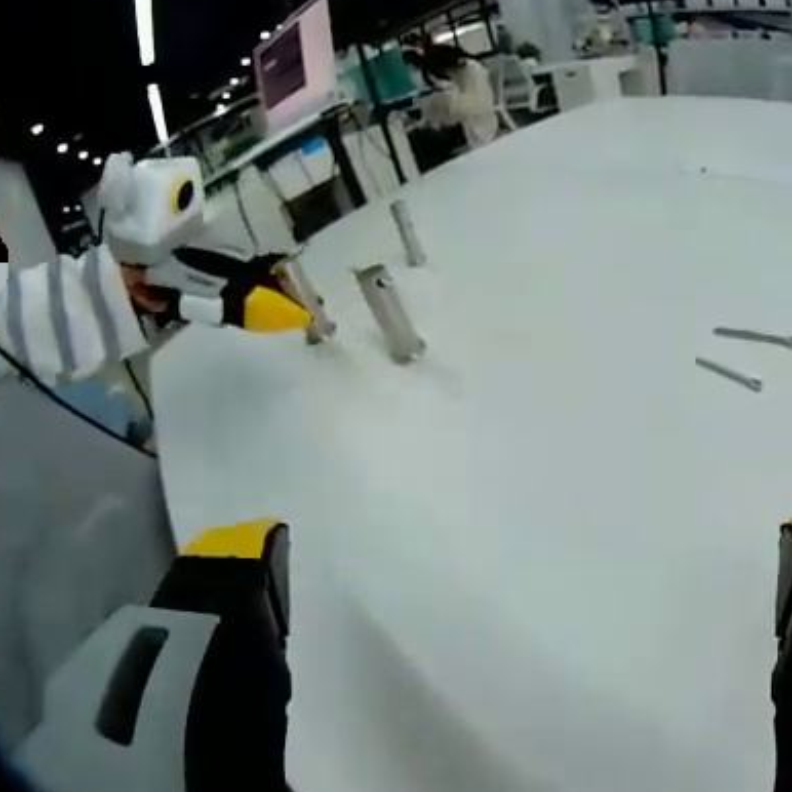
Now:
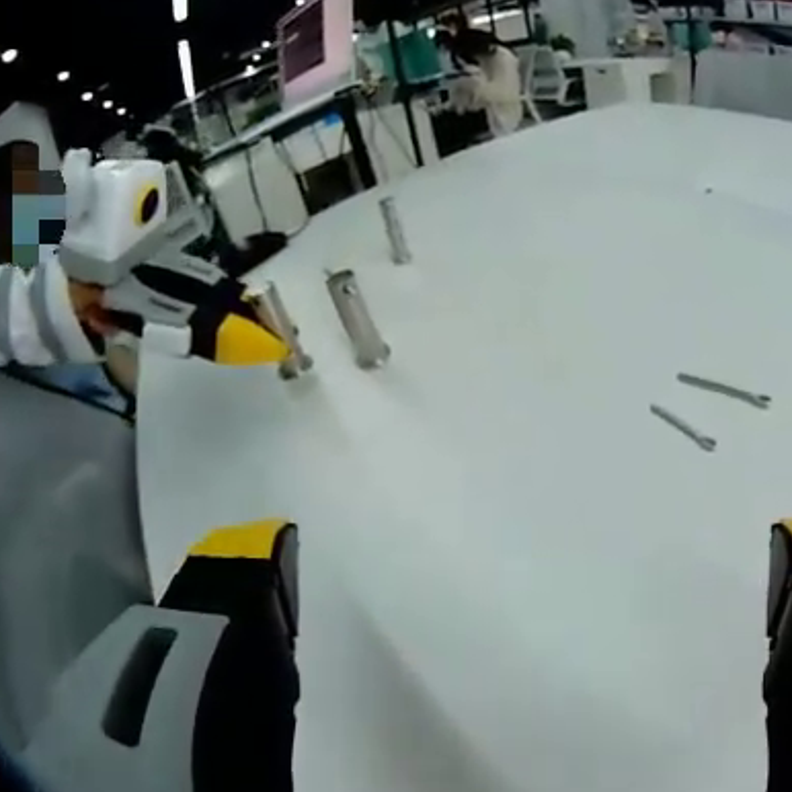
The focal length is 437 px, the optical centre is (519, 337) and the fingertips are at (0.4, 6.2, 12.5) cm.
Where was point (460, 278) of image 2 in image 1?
[480, 270]
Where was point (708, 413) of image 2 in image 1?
[749, 359]
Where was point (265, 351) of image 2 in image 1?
[290, 318]
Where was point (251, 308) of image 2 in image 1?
[276, 280]
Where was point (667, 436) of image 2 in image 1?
[714, 384]
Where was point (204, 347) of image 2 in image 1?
[234, 316]
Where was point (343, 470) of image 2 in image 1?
[383, 463]
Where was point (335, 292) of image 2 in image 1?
[367, 287]
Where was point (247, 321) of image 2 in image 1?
[272, 291]
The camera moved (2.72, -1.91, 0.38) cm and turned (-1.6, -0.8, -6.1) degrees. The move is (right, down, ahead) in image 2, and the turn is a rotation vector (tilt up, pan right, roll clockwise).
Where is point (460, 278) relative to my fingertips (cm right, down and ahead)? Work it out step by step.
Same point in image 1: (480, 270)
Lens distortion: small
Without the rotation = (480, 270) rotated by (1.6, 0.8, 6.1) degrees = (494, 254)
Parallax in x = 494 - 460 = 34 px
Pixels from centre = 494 - 519 = -25 px
Depth = (focal length * move right - pixels from centre * move ahead) / parallax = (437 * 2.72 - (-25) * 0.38) / 34 = (1188.64 - (-9.5)) / 34 = 1198.14 / 34 = 35.2 cm
Right of the camera = (x - centre x) * depth / focal length = (460 - 519) * 35.2 / 437 = -4.8 cm
Down from the camera = (y - centre y) * depth / focal length = (278 - 337) * 35.2 / 437 = -4.8 cm
Offset = (right, down, depth) - fingertips = (-4.8, -4.8, 35.2) - (0.4, 6.2, 12.5) = (-5.2, -11.0, 22.7) cm
Is that point where the fingertips would close? no
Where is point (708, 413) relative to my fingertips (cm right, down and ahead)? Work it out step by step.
Same point in image 1: (749, 359)
Lens distortion: too large to triangulate
Depth ~ 20.2 cm
Right of the camera ~ 9.4 cm
Down from the camera ~ 3.8 cm
Offset = (right, down, depth) - fingertips = (9.4, 3.8, 20.2) - (0.4, 6.2, 12.5) = (9.0, -2.4, 7.7) cm
Is that point where the fingertips would close? no
